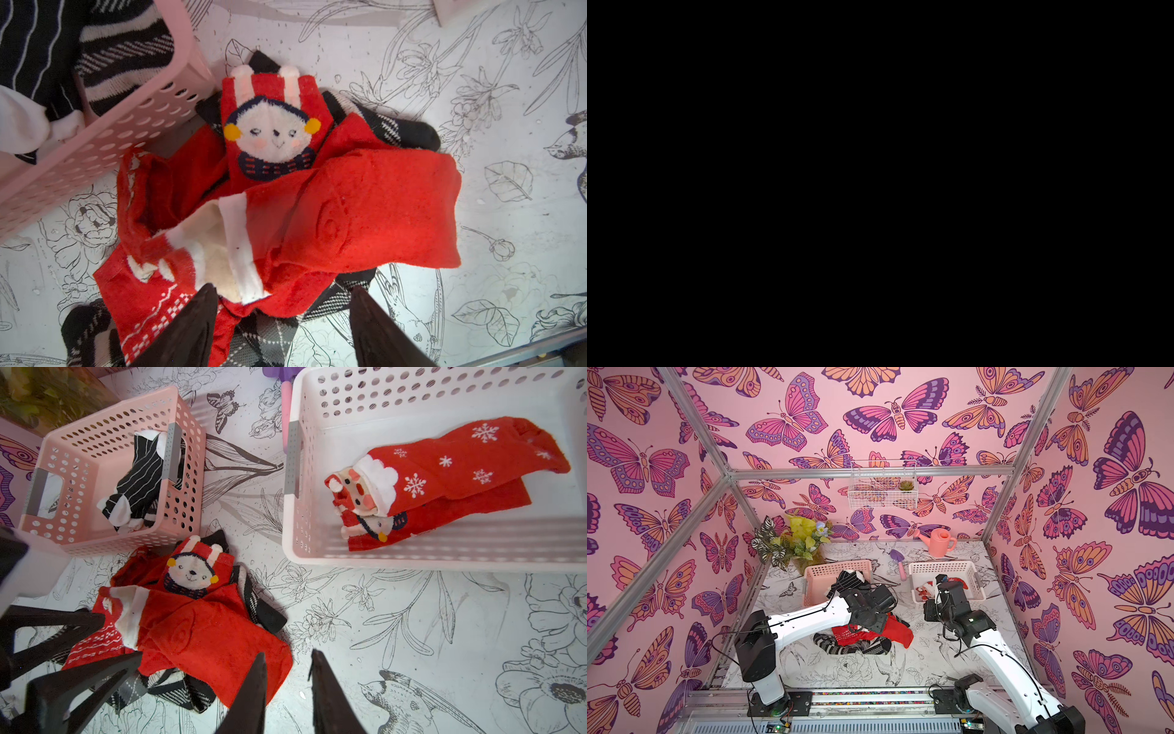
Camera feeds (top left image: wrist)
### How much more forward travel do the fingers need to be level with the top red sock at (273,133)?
75 mm.

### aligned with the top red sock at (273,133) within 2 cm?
Nope.

